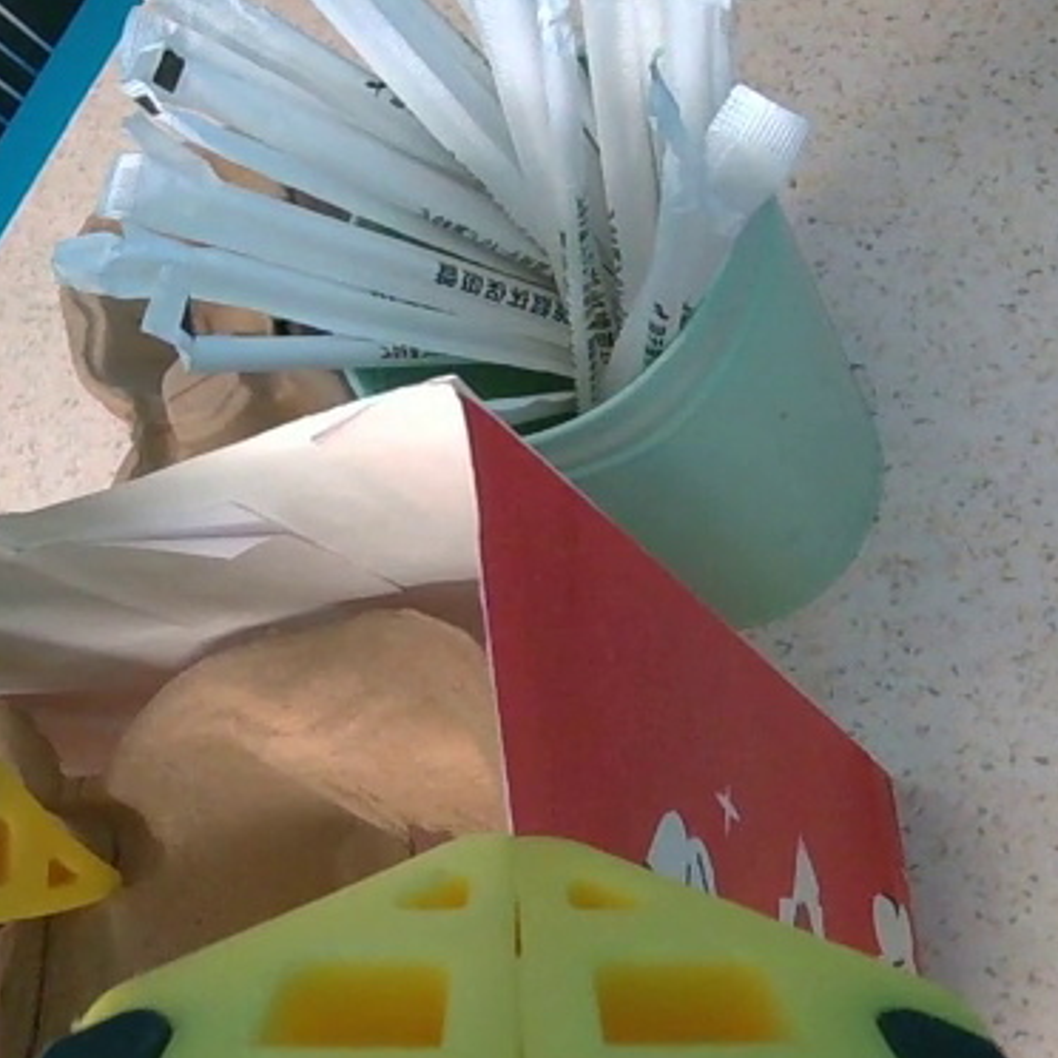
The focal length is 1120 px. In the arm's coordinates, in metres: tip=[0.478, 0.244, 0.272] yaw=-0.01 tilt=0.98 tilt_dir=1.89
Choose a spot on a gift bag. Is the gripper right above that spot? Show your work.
Gift bag: at (681, 738)
Going straight down, the gripper lands at: (927, 964)
Gap right in the picture ≈ -0.001 m
Gap up in the picture ≈ 0.024 m
Picture right, in the arm's axes = (cos(yaw), sin(yaw)) = (cos(-0.01), sin(-0.01)) = (1.000, -0.010)
Picture up, in the arm's axes = (-sin(yaw), cos(yaw)) = (0.010, 1.000)
Move = gap right × picture right + gap up × picture up = -0.001 × (1.000, -0.010) + 0.024 × (0.010, 1.000) = (-0.001, 0.024) m
Target = tip + move = (0.478, 0.244) + (-0.001, 0.024) = (0.477, 0.268) m
Length of the move = √((-0.001)² + 0.024²) = 0.024 m
Lined up (within 0.02 m)? 0.024 ≥ 0.02, so no
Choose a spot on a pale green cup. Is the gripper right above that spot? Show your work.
Pale green cup: at (740, 436)
Going straight down, the gripper lands at: (927, 964)
Gap right in the picture ≈ -0.009 m
Gap up in the picture ≈ 0.112 m
Picture right, in the arm's axes = (cos(yaw), sin(yaw)) = (cos(-0.01), sin(-0.01)) = (1.000, -0.010)
Picture up, in the arm's axes = (-sin(yaw), cos(yaw)) = (0.010, 1.000)
Move = gap right × picture right + gap up × picture up = -0.009 × (1.000, -0.010) + 0.112 × (0.010, 1.000) = (-0.008, 0.112) m
Target = tip + move = (0.478, 0.244) + (-0.008, 0.112) = (0.470, 0.356) m
Length of the move = √((-0.008)² + 0.112²) = 0.112 m
Lined up (within 0.02 m)? 0.112 ≥ 0.02, so no
